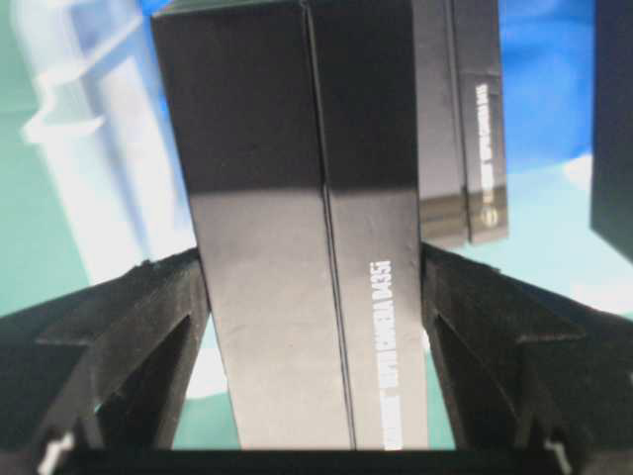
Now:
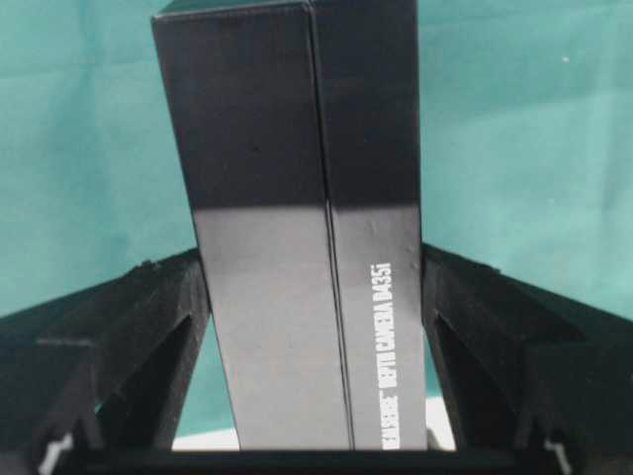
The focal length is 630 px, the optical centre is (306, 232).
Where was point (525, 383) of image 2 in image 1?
on the gripper
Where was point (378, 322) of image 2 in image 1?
moved
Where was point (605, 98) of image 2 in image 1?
hidden
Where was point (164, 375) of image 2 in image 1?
on the gripper
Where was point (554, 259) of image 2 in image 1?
out of view
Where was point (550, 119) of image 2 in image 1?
hidden
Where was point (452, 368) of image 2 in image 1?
on the gripper
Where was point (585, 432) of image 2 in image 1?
on the gripper
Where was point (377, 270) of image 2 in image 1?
moved
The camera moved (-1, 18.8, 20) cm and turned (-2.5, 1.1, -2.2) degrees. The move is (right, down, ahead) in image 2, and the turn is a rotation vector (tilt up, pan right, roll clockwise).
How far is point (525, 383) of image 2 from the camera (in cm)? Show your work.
Same point in image 1: it moves with the camera, so can't triangulate
Depth ≈ 9.3 cm
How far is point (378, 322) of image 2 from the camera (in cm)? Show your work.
Same point in image 1: it moved, so can't triangulate
Depth ≈ 16.1 cm
